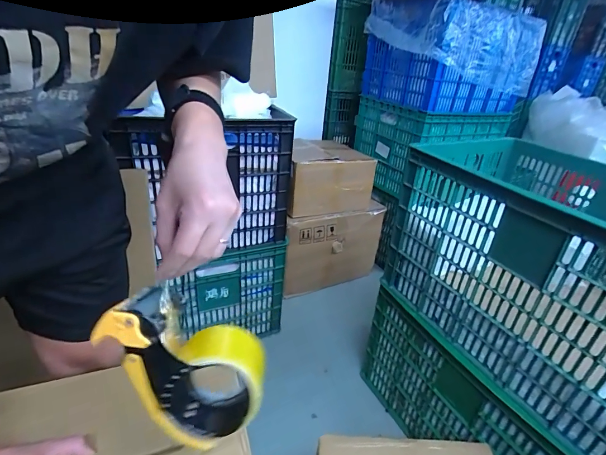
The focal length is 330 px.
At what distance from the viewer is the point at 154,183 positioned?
2.811 feet

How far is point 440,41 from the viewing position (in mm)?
1108

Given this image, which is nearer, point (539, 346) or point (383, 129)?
point (539, 346)

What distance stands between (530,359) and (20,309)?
0.880 metres

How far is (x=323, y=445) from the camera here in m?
0.632

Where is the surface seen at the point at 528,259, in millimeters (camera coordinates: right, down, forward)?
(410, 58, 577)

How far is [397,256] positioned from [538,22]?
124.8 cm

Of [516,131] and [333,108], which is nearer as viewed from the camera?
[333,108]

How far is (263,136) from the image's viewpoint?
90.6 centimetres

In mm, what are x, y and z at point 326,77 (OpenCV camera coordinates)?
(116, -721, 1566)

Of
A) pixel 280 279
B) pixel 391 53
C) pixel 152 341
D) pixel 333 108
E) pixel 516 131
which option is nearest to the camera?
pixel 152 341

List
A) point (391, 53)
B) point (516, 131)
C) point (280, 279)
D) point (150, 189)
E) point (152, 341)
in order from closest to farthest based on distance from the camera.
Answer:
point (152, 341)
point (150, 189)
point (280, 279)
point (391, 53)
point (516, 131)

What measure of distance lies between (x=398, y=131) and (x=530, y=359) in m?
1.023

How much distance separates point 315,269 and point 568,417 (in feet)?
3.209

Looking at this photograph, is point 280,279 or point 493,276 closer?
point 493,276

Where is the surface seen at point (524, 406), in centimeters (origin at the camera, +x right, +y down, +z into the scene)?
(44.6, 35.7, 64.9)

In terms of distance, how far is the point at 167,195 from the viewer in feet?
1.065

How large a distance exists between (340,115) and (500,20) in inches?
30.98

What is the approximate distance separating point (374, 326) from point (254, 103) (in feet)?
2.551

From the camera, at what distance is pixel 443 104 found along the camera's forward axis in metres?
1.285

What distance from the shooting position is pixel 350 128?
1.712 metres

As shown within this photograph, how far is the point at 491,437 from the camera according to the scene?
72.1 centimetres

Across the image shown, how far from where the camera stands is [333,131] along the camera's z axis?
1733mm
